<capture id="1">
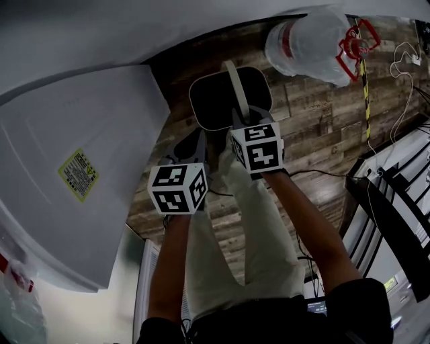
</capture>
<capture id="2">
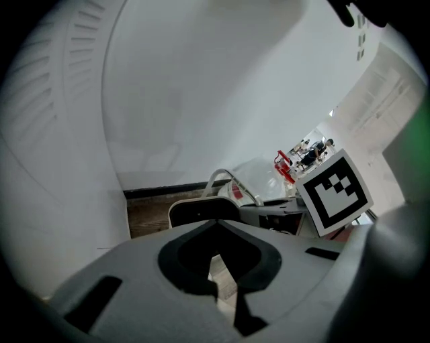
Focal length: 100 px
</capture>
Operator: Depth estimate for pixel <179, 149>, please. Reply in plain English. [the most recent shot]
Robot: 33.6cm.
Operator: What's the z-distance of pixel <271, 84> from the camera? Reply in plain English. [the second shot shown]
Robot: The camera is 22.8cm from pixel <271, 84>.
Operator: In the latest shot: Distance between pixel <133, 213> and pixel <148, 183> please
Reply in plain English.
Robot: About 20.0cm, straight-line.
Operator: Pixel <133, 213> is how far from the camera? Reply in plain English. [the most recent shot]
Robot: Pixel <133, 213> sits about 42.0cm away.
